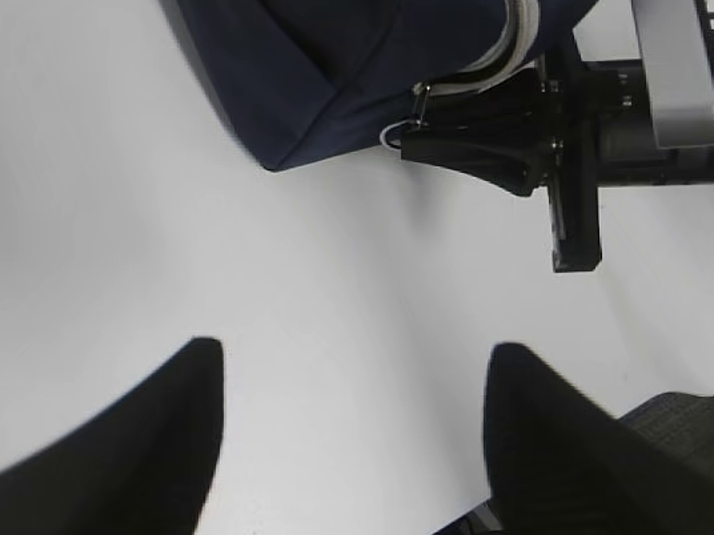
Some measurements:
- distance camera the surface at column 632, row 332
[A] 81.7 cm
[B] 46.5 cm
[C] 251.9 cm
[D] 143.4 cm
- [B] 46.5 cm
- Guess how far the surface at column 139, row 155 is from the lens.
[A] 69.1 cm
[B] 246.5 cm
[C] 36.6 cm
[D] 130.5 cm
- [C] 36.6 cm
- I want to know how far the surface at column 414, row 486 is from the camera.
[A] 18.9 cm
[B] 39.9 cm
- [B] 39.9 cm
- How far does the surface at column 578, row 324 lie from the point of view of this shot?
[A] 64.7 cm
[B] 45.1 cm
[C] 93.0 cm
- [B] 45.1 cm
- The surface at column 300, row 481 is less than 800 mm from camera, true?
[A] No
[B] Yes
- [B] Yes
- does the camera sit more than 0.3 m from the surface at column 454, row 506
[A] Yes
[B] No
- [A] Yes
